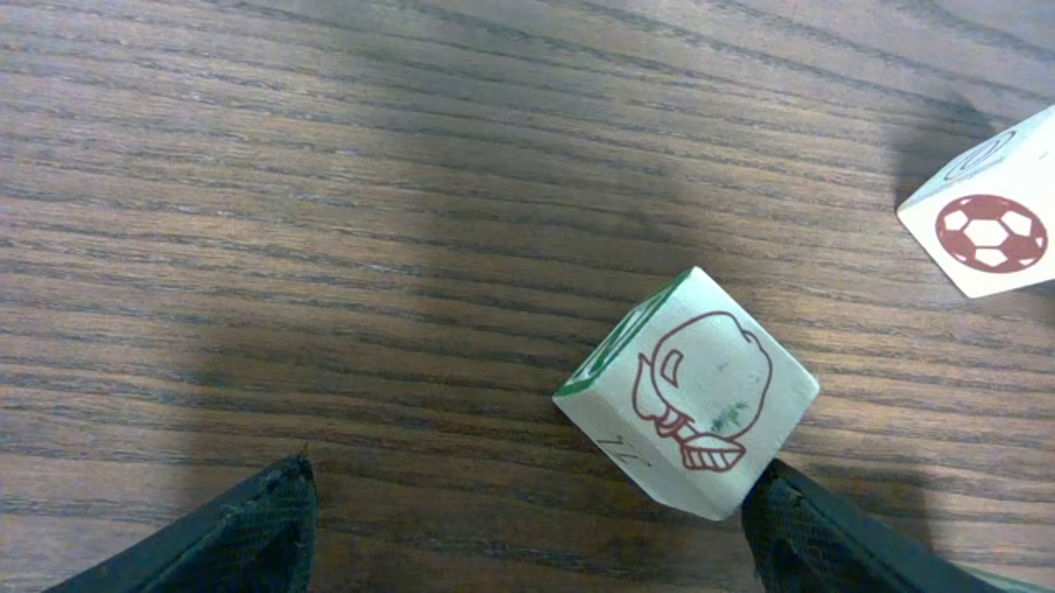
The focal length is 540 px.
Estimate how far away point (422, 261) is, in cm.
11.5
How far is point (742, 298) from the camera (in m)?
0.126
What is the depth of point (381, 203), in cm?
11.6
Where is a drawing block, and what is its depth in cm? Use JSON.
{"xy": [686, 396], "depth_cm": 8.6}
